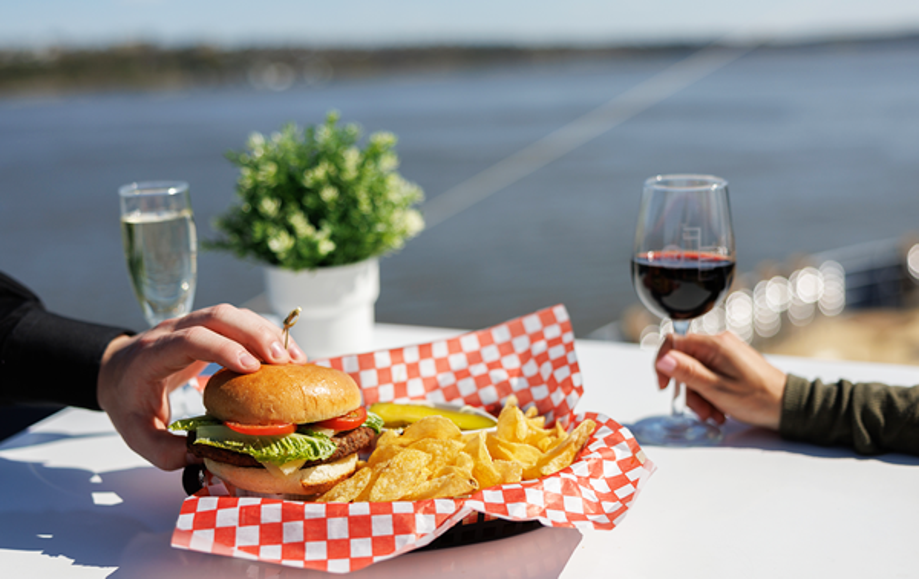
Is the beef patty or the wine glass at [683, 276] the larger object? the wine glass
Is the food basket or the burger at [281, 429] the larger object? the food basket
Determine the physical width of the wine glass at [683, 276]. approximately 0.072m
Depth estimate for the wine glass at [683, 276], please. approximately 0.752m
